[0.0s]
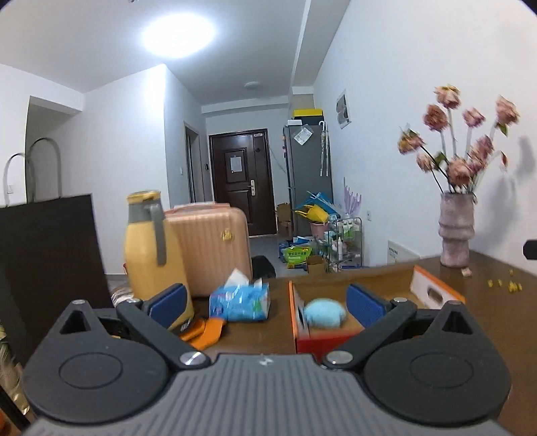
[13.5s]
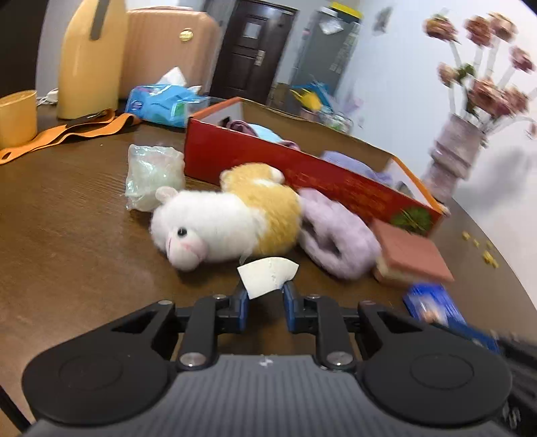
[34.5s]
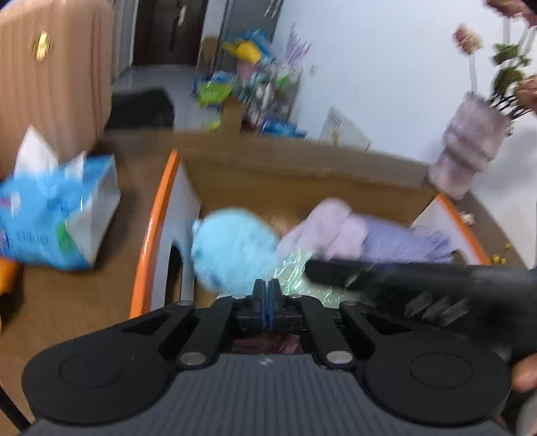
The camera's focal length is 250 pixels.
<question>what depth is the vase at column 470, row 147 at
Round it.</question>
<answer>~37 centimeters.</answer>
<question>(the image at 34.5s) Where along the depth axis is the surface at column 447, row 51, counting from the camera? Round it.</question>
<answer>~54 centimeters.</answer>
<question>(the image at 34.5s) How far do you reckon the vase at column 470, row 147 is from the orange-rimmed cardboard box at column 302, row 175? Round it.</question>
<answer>~42 centimeters.</answer>
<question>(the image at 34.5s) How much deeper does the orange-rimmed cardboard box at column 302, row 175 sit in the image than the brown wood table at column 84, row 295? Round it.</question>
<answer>~8 centimeters.</answer>
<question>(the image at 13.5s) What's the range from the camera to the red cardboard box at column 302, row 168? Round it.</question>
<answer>~26 centimeters.</answer>
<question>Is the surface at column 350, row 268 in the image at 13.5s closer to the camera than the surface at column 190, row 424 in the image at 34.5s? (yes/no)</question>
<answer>No.</answer>
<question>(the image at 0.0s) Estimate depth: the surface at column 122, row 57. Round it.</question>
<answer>~204 centimeters.</answer>
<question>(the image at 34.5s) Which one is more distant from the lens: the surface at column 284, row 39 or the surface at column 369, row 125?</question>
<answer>The surface at column 284, row 39.</answer>
